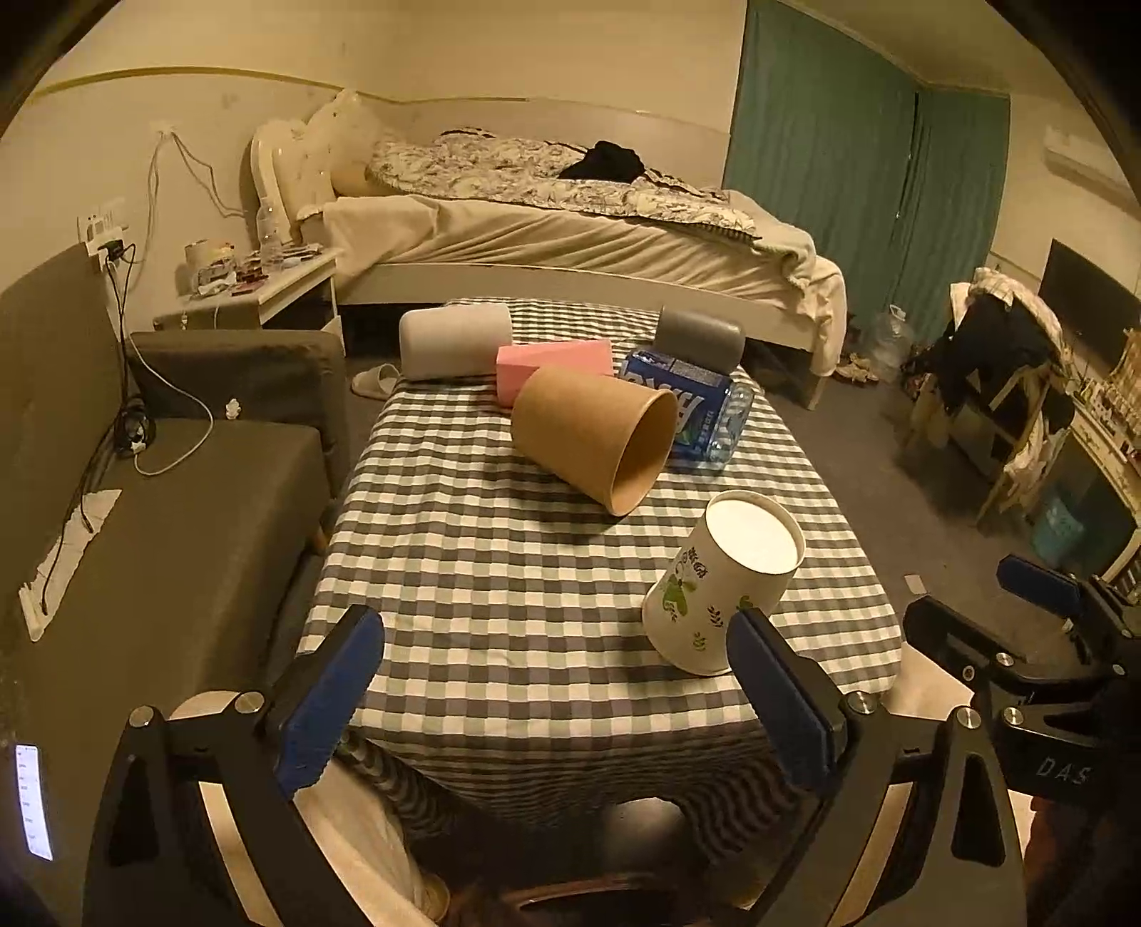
For a time-of-flight sensor at the lens, would the white cylinder at [461, 339] or the brown paper cup at [600, 433] return its echo later? Answer the brown paper cup at [600, 433] or the white cylinder at [461, 339]. Answer in JSON. Answer: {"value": "the white cylinder"}
In a horizontally flipped copy of this image, which side of the white cup at [739, 558] would the white cylinder at [461, 339] be on, left or right? Answer in JSON. Answer: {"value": "right"}
Were the two exactly the same model, which would appear bigger in this gripper's view, the white cylinder at [461, 339] or the white cup at [739, 558]? Answer in JSON. Answer: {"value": "the white cup"}
In this photo, which edge of the grey cylinder at [711, 342] faces toward the white cylinder at [461, 339]: left or right? Answer in JSON. Answer: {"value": "left"}
With view-space z negative in front of the camera, would the grey cylinder at [711, 342] or the brown paper cup at [600, 433] have a z of greater magnitude? Answer the brown paper cup at [600, 433] or the grey cylinder at [711, 342]. Answer in JSON. Answer: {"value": "the grey cylinder"}
